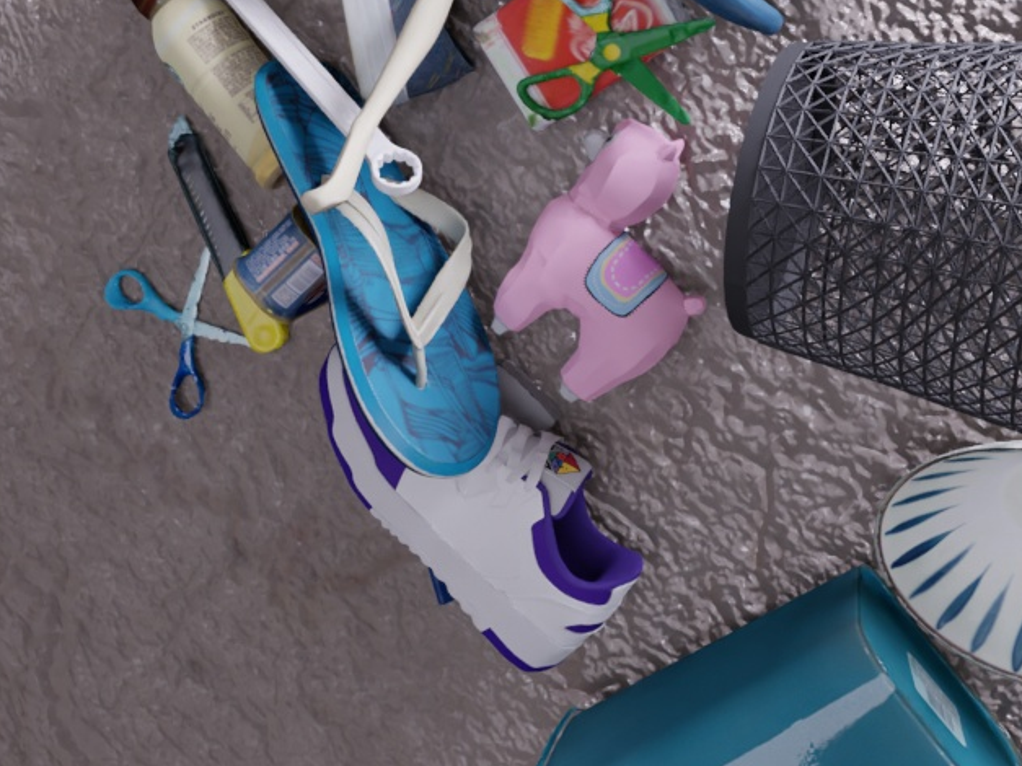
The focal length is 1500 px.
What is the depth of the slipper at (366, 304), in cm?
90.5
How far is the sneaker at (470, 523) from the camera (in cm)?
92.5
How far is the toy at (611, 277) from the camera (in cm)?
90.3
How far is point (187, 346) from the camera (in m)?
1.054
